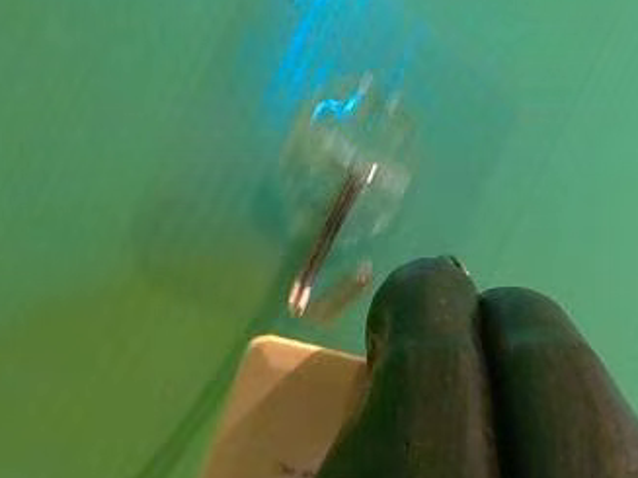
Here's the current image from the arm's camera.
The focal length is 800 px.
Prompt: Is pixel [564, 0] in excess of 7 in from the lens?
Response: no

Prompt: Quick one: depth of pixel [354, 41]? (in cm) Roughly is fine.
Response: Depth: 13 cm.

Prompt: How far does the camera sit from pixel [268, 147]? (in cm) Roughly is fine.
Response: It's 12 cm away.

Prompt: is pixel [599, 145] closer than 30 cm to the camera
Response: yes

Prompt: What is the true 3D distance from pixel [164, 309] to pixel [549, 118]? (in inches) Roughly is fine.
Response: Around 3 in, point to point.

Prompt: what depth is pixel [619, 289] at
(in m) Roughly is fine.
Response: It's about 0.17 m away.

